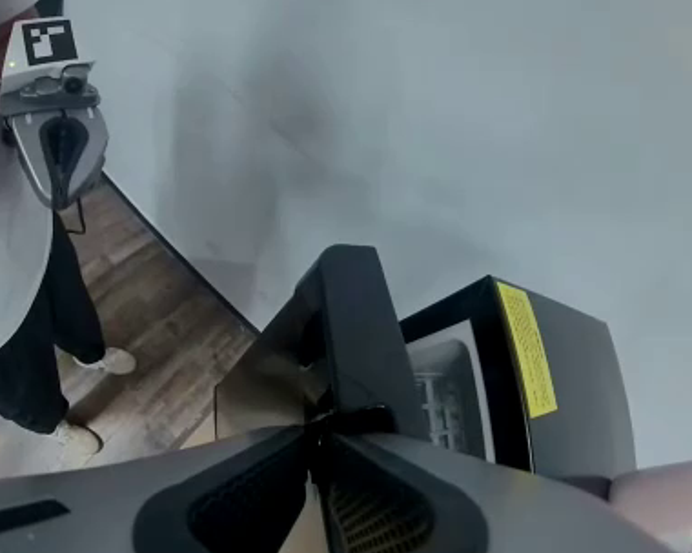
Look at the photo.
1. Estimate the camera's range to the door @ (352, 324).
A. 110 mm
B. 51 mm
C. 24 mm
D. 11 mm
A. 110 mm
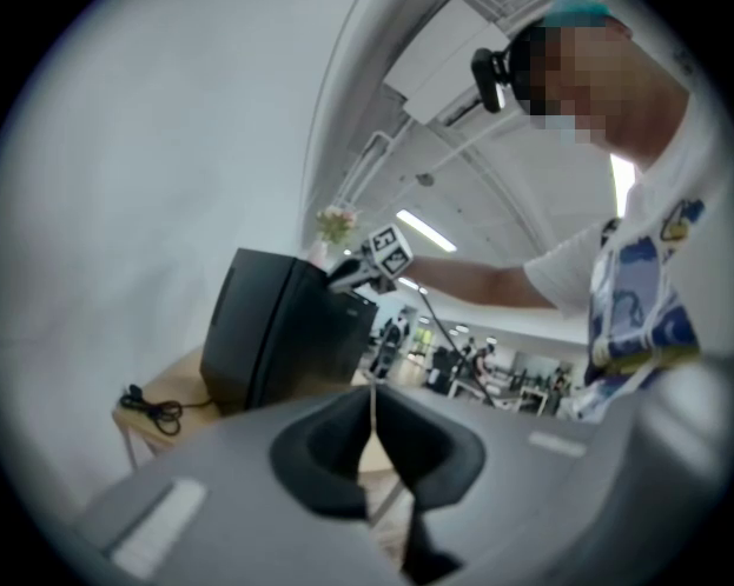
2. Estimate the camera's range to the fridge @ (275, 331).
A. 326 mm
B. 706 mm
A. 326 mm
